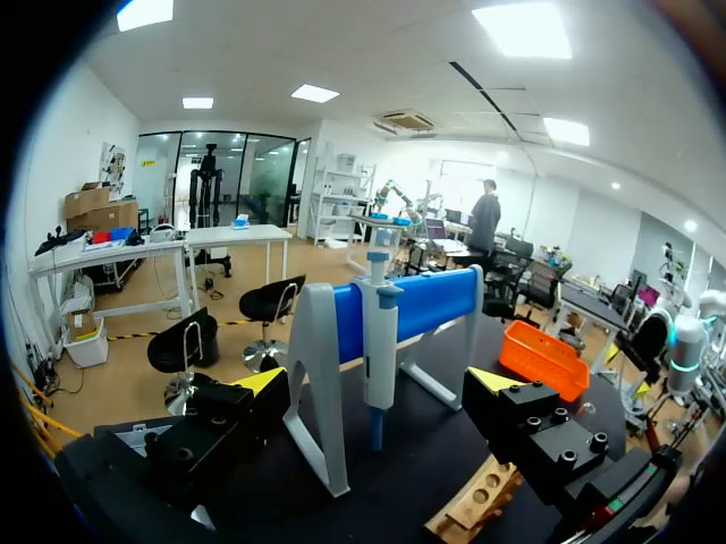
Operator: Could you estimate how far the hanging pipette at (x=378, y=339) is from the camera? A rough figure will do.
Robot: Roughly 0.2 m from the viewpoint.
Operator: Could you estimate how far the surface at (x=441, y=125) is from the camera? A rough figure will do.
Robot: Roughly 3.4 m from the viewpoint.
Operator: Could you estimate how far the surface at (x=263, y=222) is from the camera? A rough figure will do.
Robot: Roughly 5.3 m from the viewpoint.
Operator: Could you estimate how far the surface at (x=252, y=238) is from the camera? A rough figure will do.
Robot: Roughly 1.5 m from the viewpoint.
Operator: Could you estimate how far the surface at (x=301, y=228) is from the camera? A rough figure will do.
Robot: Roughly 4.8 m from the viewpoint.
Operator: Could you estimate how far the surface at (x=452, y=120) is from the camera? A rough figure will do.
Robot: Roughly 3.1 m from the viewpoint.
Operator: What's the depth to the surface at (x=490, y=300)? A rough figure will do.
Robot: The surface at (x=490, y=300) sits about 1.7 m away.
Operator: Estimate the distance between the camera and the surface at (x=408, y=139). A rough figure will do.
Robot: Estimated at 4.4 m.
